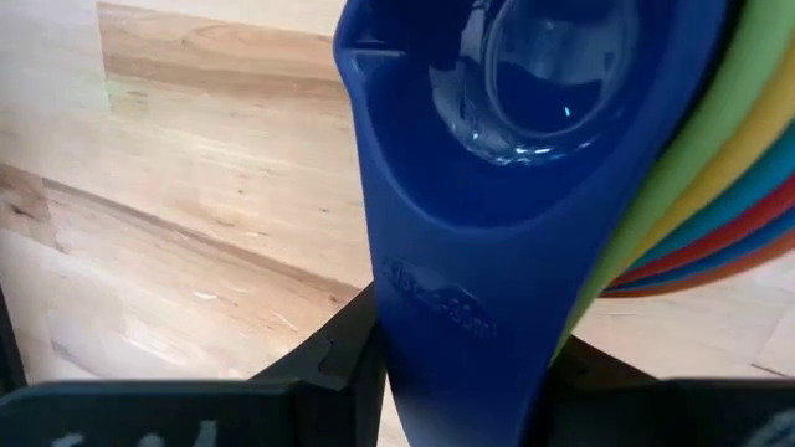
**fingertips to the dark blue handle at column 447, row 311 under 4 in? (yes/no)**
Yes

